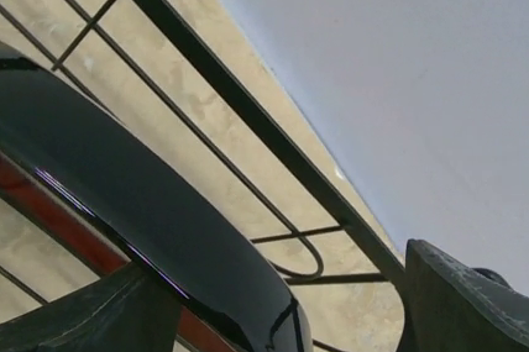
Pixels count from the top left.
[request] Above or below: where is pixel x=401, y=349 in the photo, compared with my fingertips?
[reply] Below.
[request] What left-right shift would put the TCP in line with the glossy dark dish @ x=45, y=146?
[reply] Left by 5 cm.
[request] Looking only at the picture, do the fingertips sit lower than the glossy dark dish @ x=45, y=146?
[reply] Yes.
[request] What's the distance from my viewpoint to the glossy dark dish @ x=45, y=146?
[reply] 12 cm.
